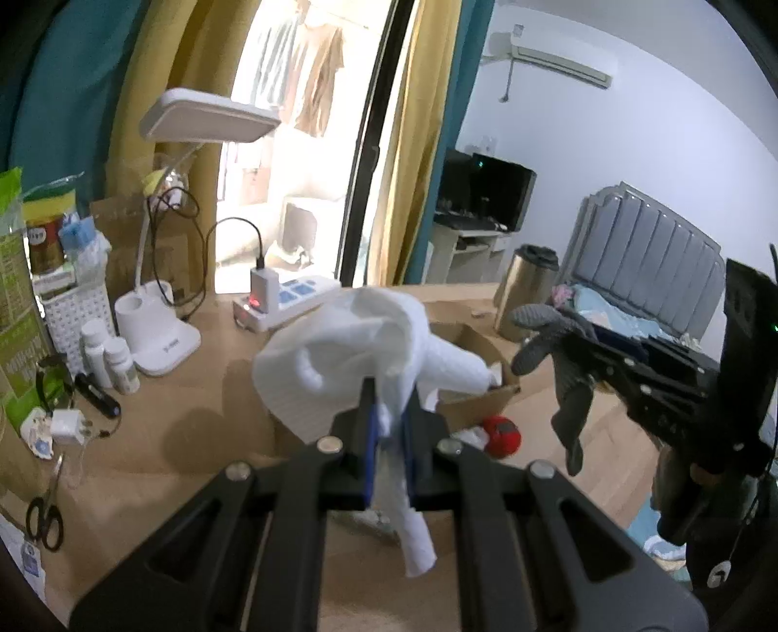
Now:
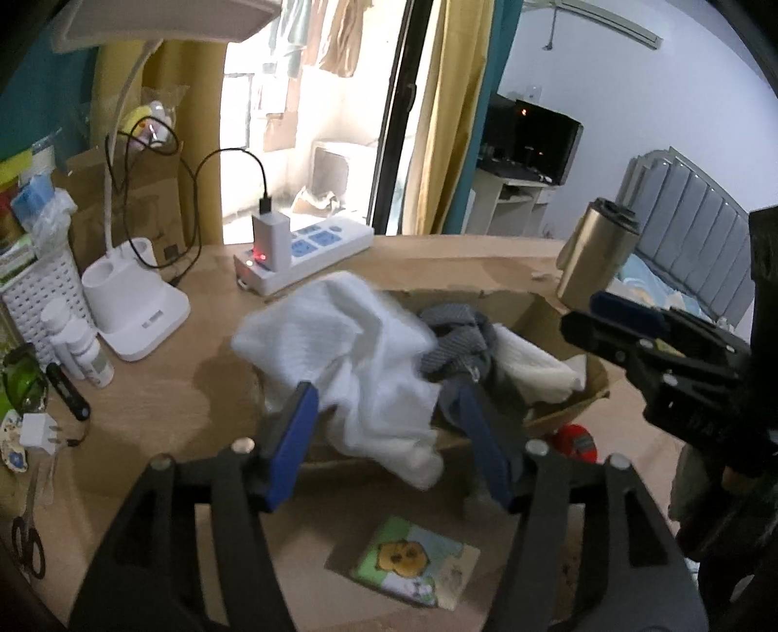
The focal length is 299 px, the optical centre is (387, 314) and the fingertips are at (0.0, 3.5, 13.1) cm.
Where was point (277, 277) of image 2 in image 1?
[269, 319]
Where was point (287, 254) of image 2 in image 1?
[276, 301]
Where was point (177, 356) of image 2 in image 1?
[192, 374]
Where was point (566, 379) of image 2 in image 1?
[484, 376]
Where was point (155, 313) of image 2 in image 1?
[173, 340]
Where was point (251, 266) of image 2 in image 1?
[248, 310]
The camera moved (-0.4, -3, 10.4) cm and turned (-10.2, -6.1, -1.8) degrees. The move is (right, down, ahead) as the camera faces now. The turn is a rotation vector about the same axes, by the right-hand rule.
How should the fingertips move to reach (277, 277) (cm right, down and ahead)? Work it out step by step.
In image 1: (269, 319)
Lens distortion: too large to triangulate
Depth by eye ~ 30.9 cm
Right of the camera ~ -11.9 cm
Down from the camera ~ -4.0 cm
Offset = (right, down, depth) - fingertips = (-11.9, -4.0, 30.9) - (0.0, 3.5, 13.1) = (-11.9, -7.5, 17.8) cm
Would the fingertips close on that exact spot? no
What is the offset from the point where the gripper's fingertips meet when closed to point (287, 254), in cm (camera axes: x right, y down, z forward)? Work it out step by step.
In image 1: (276, 301)
Lens distortion: small
With the camera's turn undone = (276, 301) rotated by (10.2, 6.1, 1.8) degrees = (310, 245)
Parallax in x = 310 - 287 = 23 px
Pixels from centre = 310 - 387 = -77 px
Depth = (focal length * move right - pixels from centre * move ahead) / parallax = (299 * (-0.4) - (-77) * 10.4) / 23 = (-119.6 - (-800.8)) / 23 = 681.2 / 23 = 29.6 cm
Right of the camera ~ -10.5 cm
Down from the camera ~ -6.2 cm
Offset = (right, down, depth) - fingertips = (-10.5, -6.2, 29.6) - (0.0, 3.5, 13.1) = (-10.5, -9.7, 16.5) cm
Would the fingertips close on that exact spot? no
